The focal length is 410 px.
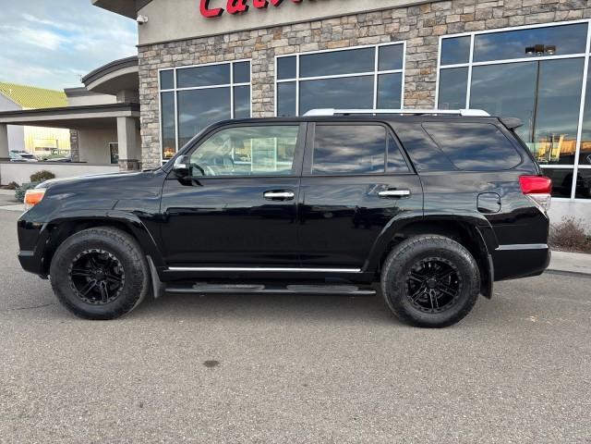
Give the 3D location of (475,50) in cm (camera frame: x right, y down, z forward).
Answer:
(378, -361, 868)

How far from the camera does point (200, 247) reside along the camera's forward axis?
12.2ft

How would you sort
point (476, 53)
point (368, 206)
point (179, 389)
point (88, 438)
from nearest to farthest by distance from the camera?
1. point (88, 438)
2. point (179, 389)
3. point (368, 206)
4. point (476, 53)

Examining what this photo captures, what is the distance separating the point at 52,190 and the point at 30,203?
25 cm

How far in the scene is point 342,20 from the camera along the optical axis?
32.0 ft

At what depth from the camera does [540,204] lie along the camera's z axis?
140 inches

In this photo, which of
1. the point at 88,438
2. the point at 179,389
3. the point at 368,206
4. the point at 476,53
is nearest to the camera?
the point at 88,438

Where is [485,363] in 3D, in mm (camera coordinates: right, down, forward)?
(1417, 1058, 3078)

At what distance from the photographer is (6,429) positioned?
2262mm

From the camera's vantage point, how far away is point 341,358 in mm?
3146

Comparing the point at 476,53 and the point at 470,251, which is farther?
the point at 476,53

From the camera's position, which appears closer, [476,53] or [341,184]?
[341,184]

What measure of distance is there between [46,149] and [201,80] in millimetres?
66923

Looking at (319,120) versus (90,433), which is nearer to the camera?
(90,433)

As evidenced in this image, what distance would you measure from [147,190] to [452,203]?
2.69m

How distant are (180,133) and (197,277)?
956cm

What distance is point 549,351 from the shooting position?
10.8 feet

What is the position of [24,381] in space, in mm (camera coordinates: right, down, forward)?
(-1813, 1066, 2758)

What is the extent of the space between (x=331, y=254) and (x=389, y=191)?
754 millimetres

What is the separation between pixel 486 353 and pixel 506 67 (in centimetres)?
736

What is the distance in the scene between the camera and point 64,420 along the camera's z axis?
2.36 metres

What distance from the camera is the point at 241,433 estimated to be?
2.27m

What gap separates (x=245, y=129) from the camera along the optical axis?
12.8 ft
